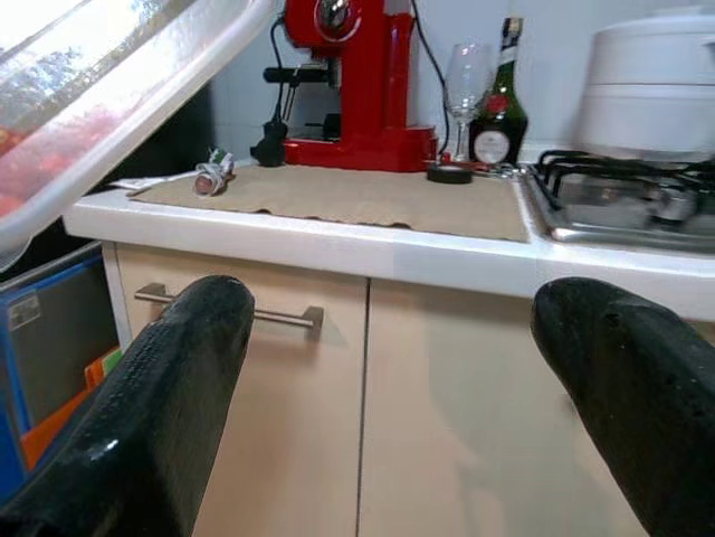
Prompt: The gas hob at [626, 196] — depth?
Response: Approx. 50.6 cm.

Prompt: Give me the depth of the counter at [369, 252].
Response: Approx. 40.1 cm.

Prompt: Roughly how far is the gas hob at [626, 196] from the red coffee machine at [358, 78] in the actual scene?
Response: Approx. 41.7 cm.

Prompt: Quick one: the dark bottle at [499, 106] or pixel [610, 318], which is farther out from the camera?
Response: The dark bottle at [499, 106].

